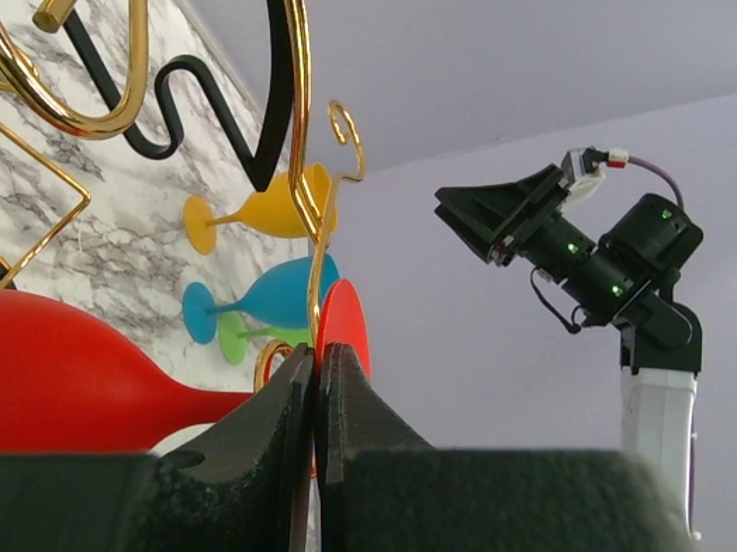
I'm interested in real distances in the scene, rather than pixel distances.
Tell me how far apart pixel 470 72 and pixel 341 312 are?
2.839 feet

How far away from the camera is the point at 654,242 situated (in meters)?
0.521

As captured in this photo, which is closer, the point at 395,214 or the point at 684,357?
the point at 684,357

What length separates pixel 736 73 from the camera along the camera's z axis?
38.22 inches

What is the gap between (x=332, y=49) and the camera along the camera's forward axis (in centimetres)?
86.2

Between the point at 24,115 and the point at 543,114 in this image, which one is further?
the point at 543,114

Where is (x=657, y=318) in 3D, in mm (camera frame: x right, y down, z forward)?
(269, 39, 519)

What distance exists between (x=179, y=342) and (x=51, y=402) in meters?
0.492

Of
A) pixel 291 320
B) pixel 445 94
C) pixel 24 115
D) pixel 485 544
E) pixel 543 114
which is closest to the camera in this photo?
pixel 485 544

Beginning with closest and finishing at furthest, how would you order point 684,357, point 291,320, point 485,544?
point 485,544, point 684,357, point 291,320

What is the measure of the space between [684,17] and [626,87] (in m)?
0.149

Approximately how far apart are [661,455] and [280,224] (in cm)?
45.0

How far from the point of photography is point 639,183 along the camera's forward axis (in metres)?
0.987

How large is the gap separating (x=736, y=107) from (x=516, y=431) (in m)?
0.696

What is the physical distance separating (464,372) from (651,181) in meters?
0.472

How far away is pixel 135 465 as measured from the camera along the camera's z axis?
0.106 ft

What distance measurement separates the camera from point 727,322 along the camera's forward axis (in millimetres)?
869

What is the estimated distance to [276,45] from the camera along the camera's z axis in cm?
20.4

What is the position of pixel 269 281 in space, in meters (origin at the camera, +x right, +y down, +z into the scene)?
(-0.108, 0.006, 0.597)

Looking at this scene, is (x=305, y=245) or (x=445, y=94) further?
(x=305, y=245)

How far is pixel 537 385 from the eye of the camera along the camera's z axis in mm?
911

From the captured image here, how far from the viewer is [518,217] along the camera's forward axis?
0.560 meters

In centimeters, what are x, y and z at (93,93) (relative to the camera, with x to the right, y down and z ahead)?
(-26.4, -17.5, 51.8)
